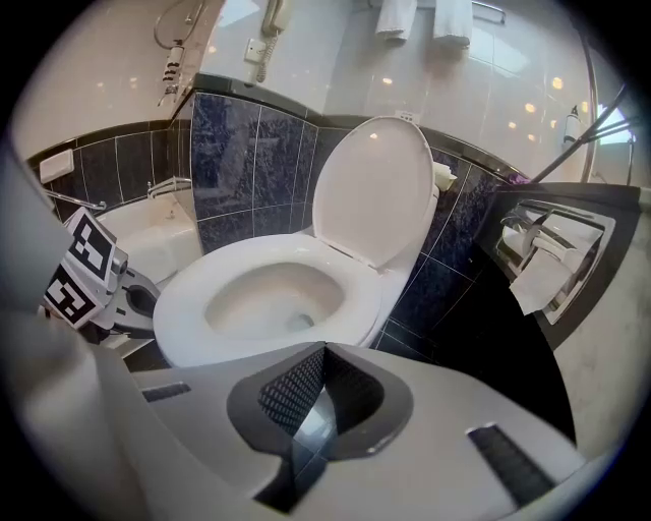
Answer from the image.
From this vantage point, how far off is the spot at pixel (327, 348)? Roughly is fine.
98 millimetres
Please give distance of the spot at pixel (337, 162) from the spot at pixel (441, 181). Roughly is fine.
342 millimetres
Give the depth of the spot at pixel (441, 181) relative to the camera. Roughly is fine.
384 millimetres
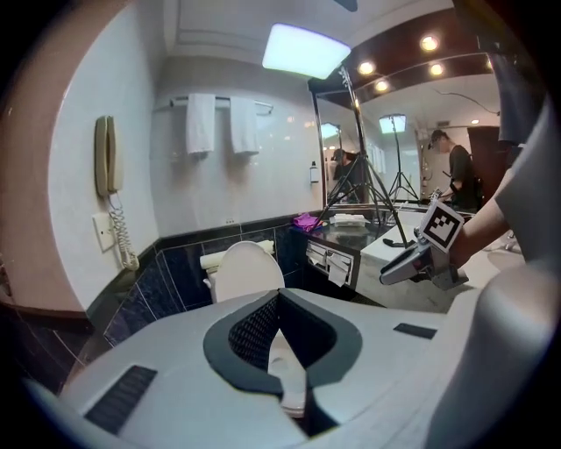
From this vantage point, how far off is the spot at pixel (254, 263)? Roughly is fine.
636 millimetres
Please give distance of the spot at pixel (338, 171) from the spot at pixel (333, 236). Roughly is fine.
730 millimetres
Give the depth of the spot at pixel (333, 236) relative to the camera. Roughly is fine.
707 millimetres
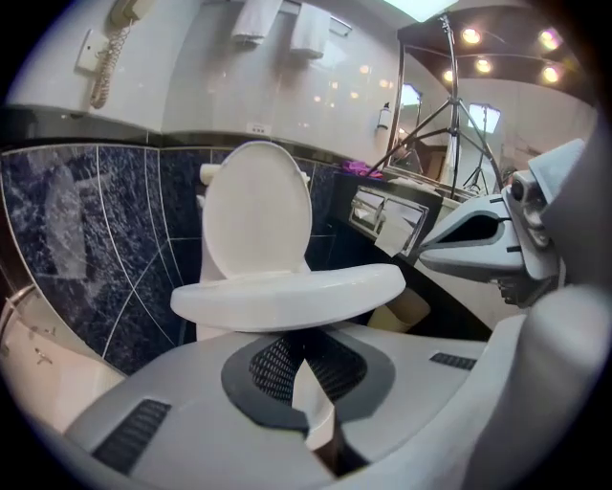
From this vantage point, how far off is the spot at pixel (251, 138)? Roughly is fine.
494 millimetres
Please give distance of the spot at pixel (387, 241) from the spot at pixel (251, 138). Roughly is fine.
655 millimetres
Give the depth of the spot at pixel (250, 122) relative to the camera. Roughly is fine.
462 millimetres
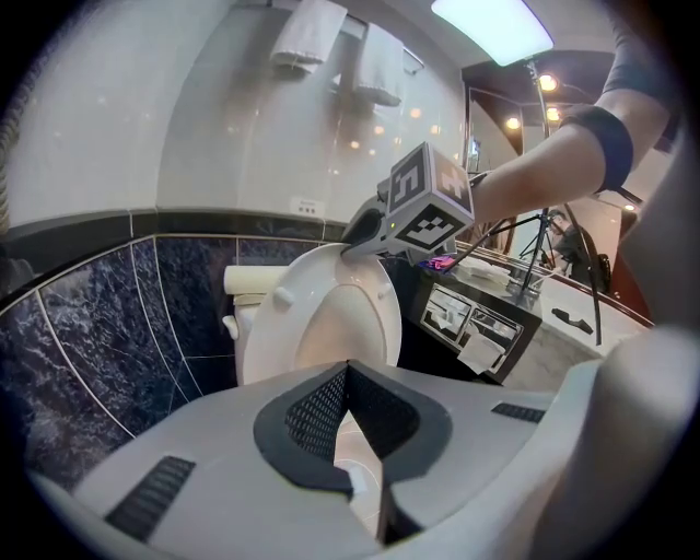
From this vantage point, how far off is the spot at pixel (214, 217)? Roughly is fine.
332 millimetres
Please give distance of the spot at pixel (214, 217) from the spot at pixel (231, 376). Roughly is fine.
567 millimetres
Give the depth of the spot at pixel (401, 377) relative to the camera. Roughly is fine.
80 millimetres
